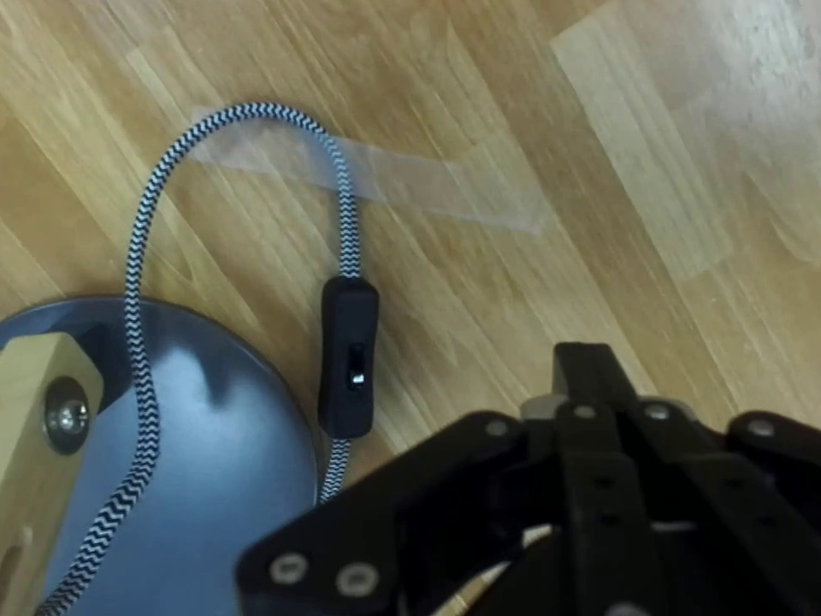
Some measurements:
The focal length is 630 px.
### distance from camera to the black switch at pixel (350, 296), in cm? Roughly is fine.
22 centimeters.

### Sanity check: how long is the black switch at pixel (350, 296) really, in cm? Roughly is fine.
6 centimeters.

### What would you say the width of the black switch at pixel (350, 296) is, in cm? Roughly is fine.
2 centimeters.

